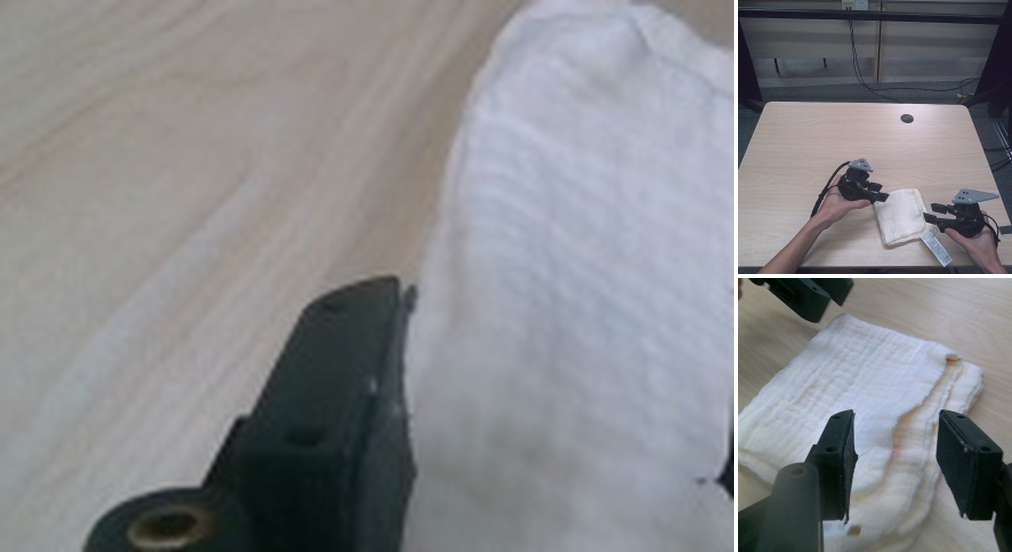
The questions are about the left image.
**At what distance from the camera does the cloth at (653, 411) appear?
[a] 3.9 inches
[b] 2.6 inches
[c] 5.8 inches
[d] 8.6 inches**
[c]

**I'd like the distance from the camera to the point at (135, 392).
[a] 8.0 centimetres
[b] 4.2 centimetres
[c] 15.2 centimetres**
[c]

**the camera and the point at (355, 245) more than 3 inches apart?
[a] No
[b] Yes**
[b]

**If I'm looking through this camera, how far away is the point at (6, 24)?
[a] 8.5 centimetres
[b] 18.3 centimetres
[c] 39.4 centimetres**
[b]

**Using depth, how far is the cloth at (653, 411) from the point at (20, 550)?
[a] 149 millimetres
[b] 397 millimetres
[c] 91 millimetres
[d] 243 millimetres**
[c]

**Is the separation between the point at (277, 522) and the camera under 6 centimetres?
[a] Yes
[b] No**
[b]

